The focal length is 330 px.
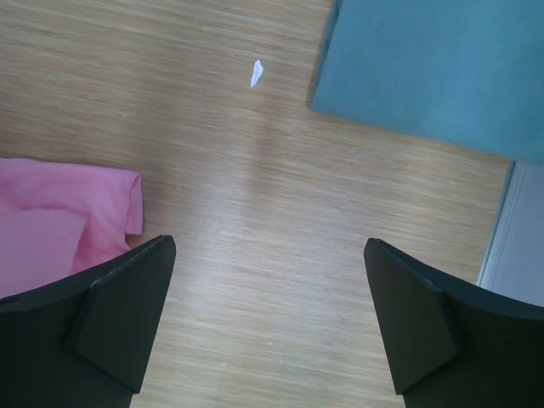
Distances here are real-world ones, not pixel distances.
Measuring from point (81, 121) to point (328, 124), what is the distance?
0.893 ft

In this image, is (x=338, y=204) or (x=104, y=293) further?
(x=338, y=204)

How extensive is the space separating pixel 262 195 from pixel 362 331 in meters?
0.200

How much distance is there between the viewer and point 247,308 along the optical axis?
0.389m

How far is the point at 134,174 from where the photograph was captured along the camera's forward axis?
14.53 inches

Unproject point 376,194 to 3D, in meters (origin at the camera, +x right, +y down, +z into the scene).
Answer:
(0.117, -0.011, 0.376)

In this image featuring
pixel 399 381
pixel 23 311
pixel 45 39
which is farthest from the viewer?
pixel 45 39

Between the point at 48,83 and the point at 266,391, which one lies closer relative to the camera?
the point at 48,83

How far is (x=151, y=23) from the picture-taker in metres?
0.353

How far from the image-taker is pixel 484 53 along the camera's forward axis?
32.7 cm

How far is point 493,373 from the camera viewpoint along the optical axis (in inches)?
2.57

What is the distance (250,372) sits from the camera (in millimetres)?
398

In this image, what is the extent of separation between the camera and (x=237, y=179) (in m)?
0.372

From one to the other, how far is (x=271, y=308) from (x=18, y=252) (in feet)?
0.940

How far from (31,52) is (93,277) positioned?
1.252 feet

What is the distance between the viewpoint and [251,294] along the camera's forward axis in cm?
38.7

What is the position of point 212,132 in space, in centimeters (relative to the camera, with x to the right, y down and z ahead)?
(-6.6, -7.9, 36.6)
